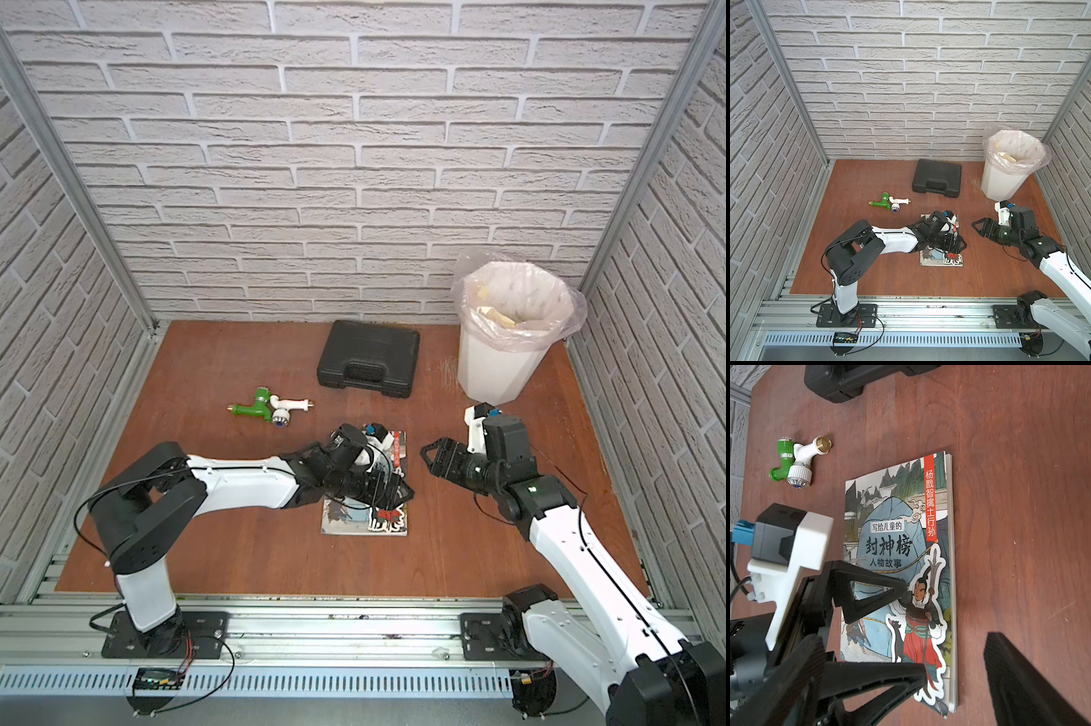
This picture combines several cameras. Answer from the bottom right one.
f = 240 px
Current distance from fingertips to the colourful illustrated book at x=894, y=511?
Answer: The colourful illustrated book at x=894, y=511 sits 0.206 metres from the gripper's fingertips.
